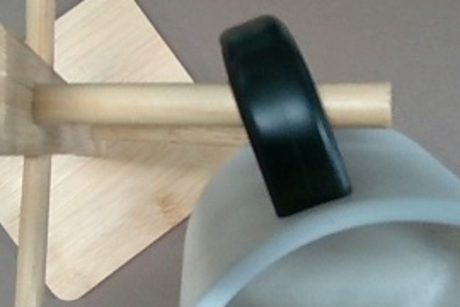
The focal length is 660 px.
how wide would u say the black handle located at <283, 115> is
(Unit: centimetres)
1.5 centimetres
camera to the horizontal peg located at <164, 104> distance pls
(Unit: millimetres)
154 millimetres
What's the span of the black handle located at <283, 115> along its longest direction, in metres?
0.038 metres
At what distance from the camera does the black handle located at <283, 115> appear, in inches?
5.0 inches
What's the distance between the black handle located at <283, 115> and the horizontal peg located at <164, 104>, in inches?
1.5 inches
